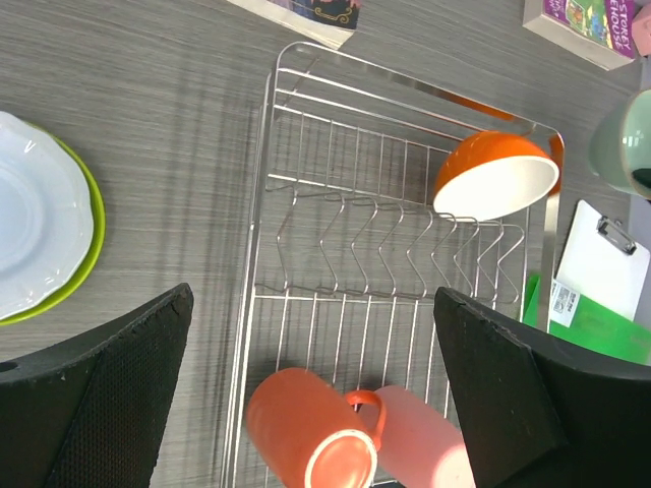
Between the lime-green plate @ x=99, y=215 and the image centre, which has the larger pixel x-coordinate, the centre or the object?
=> The centre
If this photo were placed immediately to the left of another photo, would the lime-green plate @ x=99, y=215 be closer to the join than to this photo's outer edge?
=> No
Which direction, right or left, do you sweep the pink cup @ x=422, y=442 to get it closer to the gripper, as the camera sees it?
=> Left
